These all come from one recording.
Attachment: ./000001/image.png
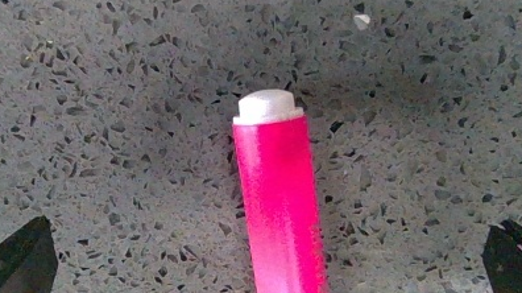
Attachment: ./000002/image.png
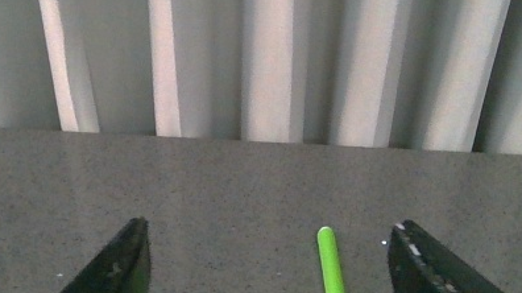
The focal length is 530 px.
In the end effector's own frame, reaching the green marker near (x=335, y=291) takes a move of 8.6cm to the right, 26.2cm down and 22.0cm forward.
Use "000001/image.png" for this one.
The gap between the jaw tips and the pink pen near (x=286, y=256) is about 1.1cm.
